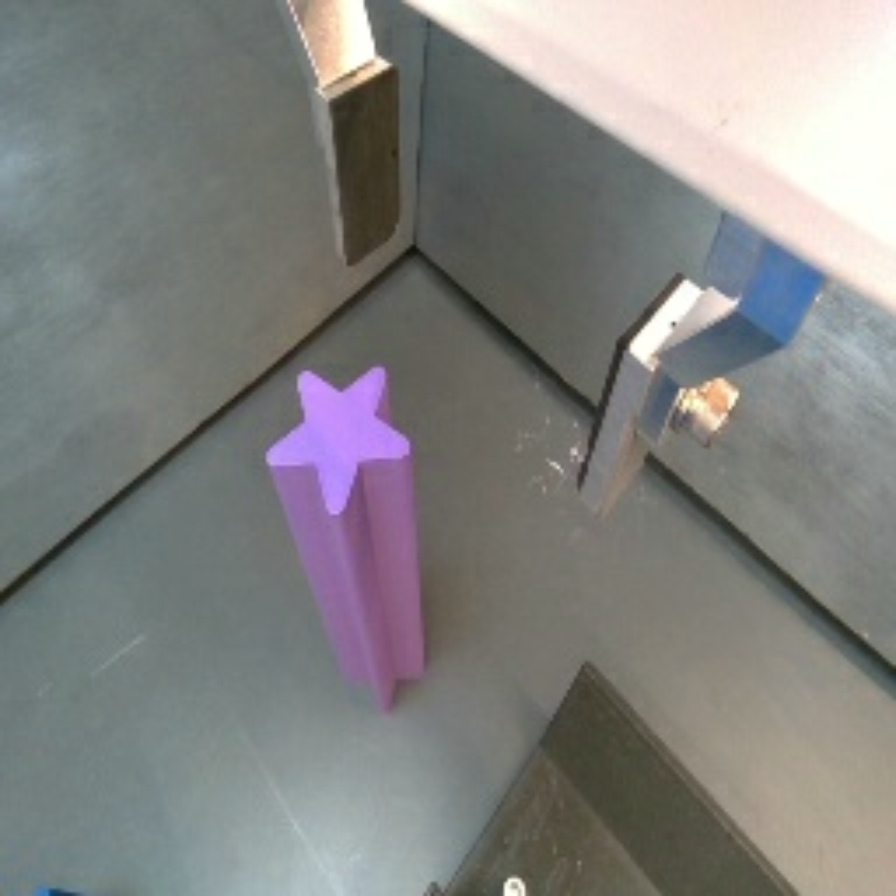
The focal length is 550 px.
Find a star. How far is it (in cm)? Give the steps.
Location: (344, 432)
Edge pixels: (299, 385), (366, 461)
Span in the image = √((366 − 299)² + (461 − 385)²) = 101 px
True span ≈ 3.3 cm
Distance from the camera = focal length × true span / span in the image = 550 × 3.3 / 101 = 18.0 cm
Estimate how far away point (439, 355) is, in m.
0.387
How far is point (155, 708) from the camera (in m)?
0.281
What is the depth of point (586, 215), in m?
0.355
